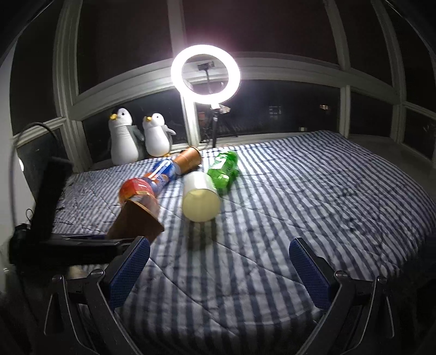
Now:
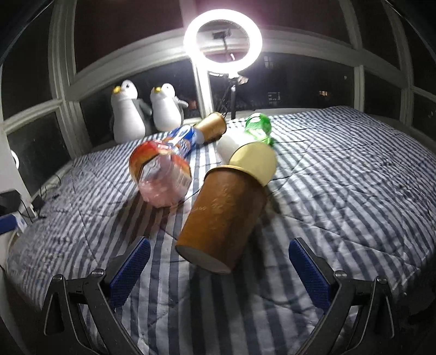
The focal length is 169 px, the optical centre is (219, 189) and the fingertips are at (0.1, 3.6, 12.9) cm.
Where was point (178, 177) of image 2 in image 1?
[153, 208]
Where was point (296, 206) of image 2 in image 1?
[229, 237]
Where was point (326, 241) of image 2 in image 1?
[242, 266]
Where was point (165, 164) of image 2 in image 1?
[145, 197]
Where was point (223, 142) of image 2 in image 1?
[188, 181]
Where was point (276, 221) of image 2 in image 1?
[209, 247]
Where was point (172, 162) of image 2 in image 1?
[150, 196]
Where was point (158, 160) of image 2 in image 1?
[138, 196]
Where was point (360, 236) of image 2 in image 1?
[276, 265]
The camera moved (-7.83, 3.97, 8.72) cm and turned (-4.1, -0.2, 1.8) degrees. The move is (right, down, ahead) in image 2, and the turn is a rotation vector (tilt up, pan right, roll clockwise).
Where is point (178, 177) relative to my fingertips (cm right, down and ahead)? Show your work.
Same point in image 1: (153, 208)
Lens distortion: too large to triangulate
Depth: about 22.6 cm
Right of the camera = (x - centre x) * depth / focal length = (178 - 219) * 22.6 / 169 = -5.5 cm
Down from the camera = (y - centre y) * depth / focal length = (177 - 189) * 22.6 / 169 = -1.6 cm
Offset = (right, down, depth) - fingertips = (-5.5, -1.6, 22.6) - (0.1, 3.6, 12.9) = (-5.6, -5.2, 9.7) cm
Between the fingers? no
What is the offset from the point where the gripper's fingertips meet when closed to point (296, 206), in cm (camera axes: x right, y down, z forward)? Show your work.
Same point in image 1: (229, 237)
Lens distortion: too large to triangulate
Depth: about 20.1 cm
Right of the camera: about 10.0 cm
Down from the camera: about 2.3 cm
Offset = (right, down, depth) - fingertips = (10.0, 2.3, 20.1) - (0.1, 3.6, 12.9) = (9.9, -1.3, 7.2) cm
Between the fingers? no
